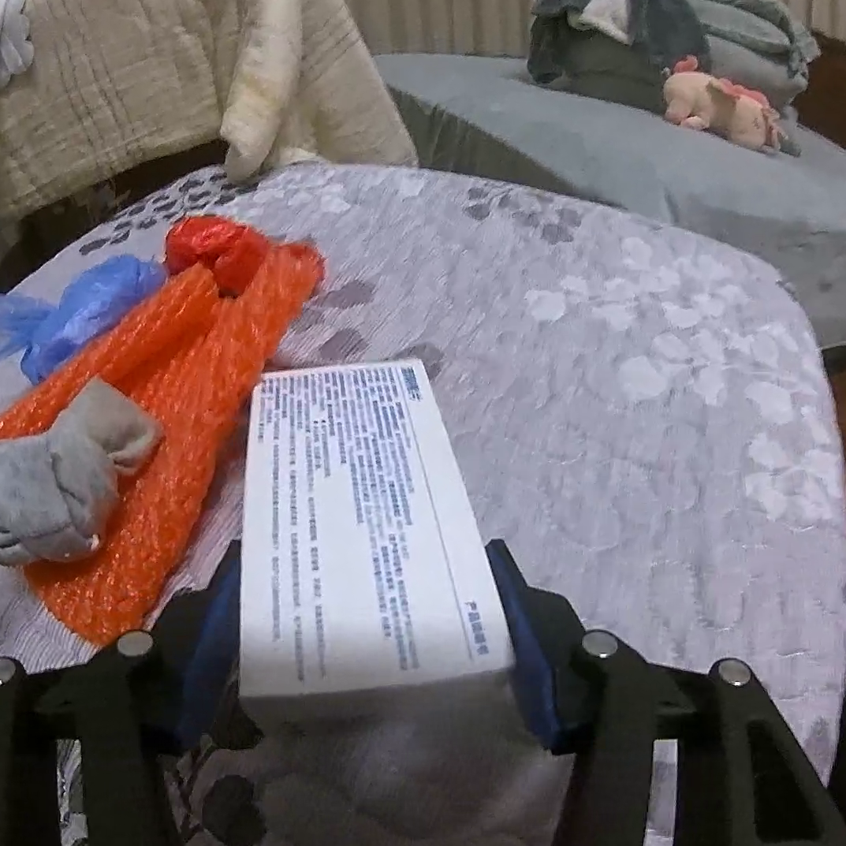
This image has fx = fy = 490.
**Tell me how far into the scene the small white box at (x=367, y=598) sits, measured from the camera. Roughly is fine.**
Close to 10 centimetres.

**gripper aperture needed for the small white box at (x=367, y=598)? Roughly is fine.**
Close to 5 centimetres.

